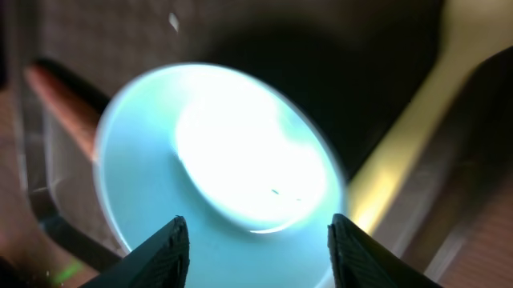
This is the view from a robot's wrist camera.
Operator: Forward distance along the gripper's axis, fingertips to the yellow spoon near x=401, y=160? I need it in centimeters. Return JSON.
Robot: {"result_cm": 3.6}
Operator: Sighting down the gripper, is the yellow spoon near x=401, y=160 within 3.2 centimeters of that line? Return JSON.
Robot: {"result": false}
